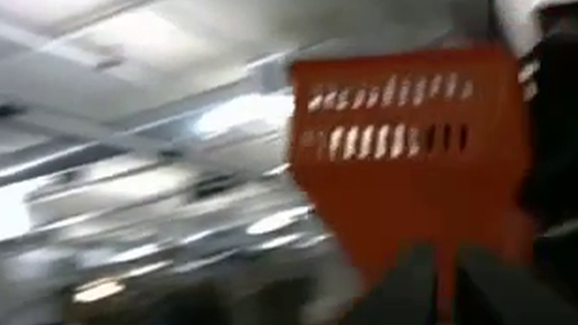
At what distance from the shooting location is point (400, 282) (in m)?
0.08

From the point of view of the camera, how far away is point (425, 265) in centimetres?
9.2

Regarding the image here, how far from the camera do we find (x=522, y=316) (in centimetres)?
7.0

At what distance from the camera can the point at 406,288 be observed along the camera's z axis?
0.268 ft

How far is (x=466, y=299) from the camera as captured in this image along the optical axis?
0.09 m
